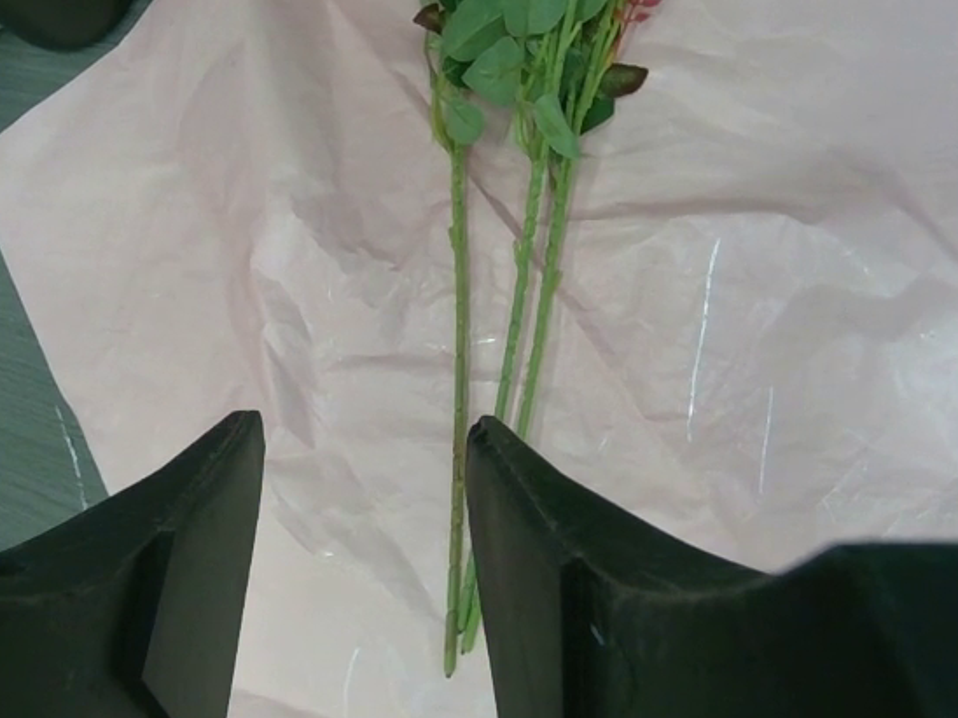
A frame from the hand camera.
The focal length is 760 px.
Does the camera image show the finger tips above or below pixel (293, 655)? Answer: In the camera image, the finger tips are above pixel (293, 655).
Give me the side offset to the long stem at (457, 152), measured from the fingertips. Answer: Just about 4.6 centimetres to the right.
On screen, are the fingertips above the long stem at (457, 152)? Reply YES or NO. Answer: NO.
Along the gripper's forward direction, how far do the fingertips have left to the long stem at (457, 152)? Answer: The long stem at (457, 152) is 23.2 centimetres ahead.
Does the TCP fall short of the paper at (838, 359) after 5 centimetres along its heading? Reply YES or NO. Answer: YES.
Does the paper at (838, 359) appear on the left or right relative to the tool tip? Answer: For the paper at (838, 359), it's right.
